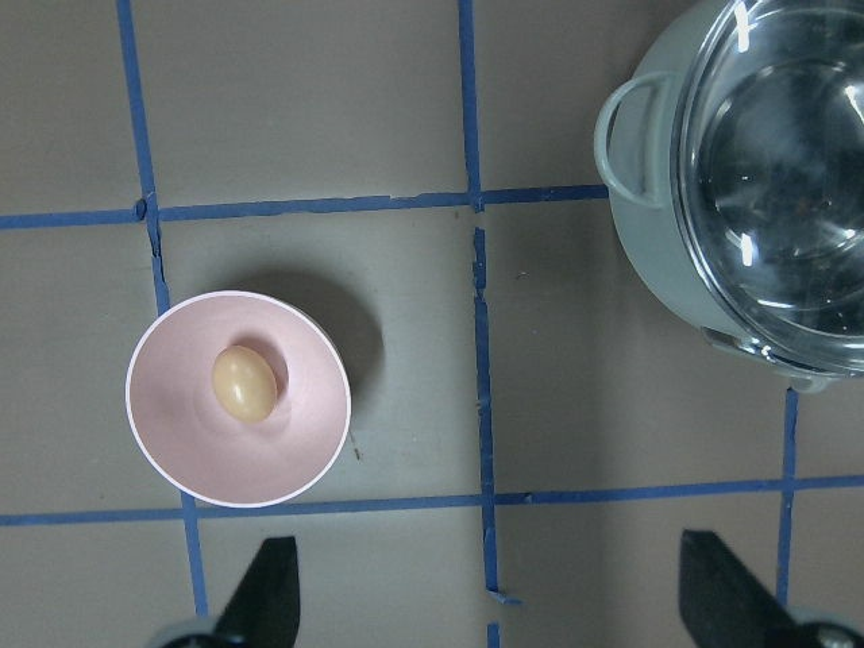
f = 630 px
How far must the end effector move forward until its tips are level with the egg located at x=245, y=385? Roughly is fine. About 28 centimetres
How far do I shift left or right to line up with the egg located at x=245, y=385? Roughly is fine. 15 centimetres left
